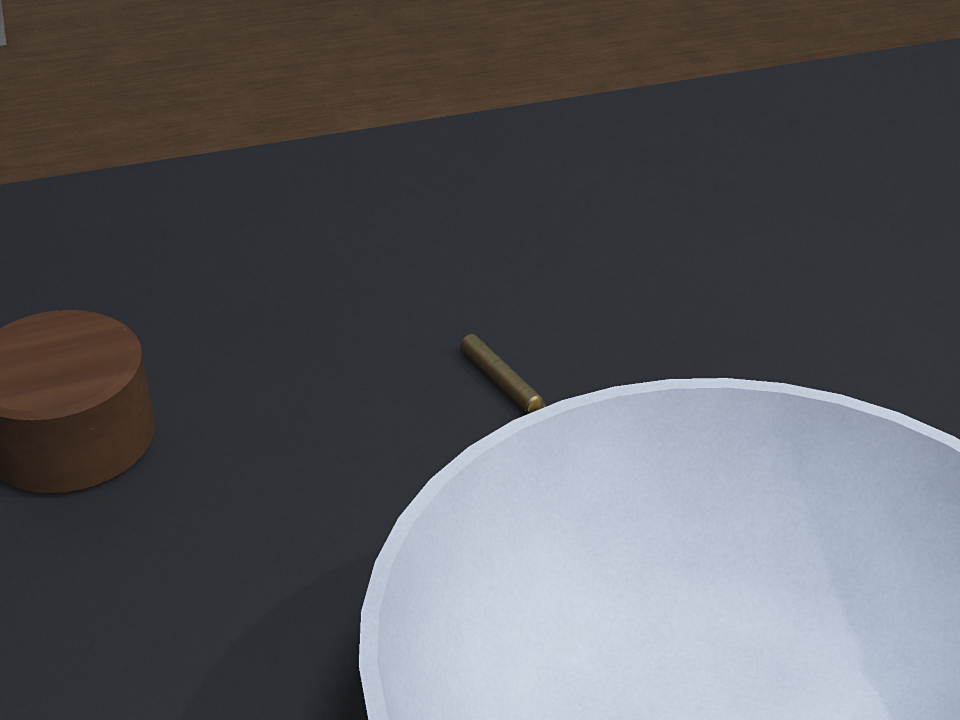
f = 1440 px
The segment joining the cylinder seen at (71, 401) and point (735, 634) has a length of 0.148 m.
In the real scene, point (150, 314) and point (913, 412) are separated by 0.193 m, point to point.
The distance between the camera and point (423, 712) comes out to 0.247 m.
The scene depth at point (735, 634) is 0.285 m.
Out of point (913, 412) and point (478, 607), closest to the camera is point (478, 607).
The distance between the camera and the cylinder seen at (71, 401) comes out to 0.310 m.
A string stretched from point (423, 712) to point (478, 607) would measure 0.029 m.
Between point (653, 567) and point (150, 314), the one closer to the camera is point (653, 567).
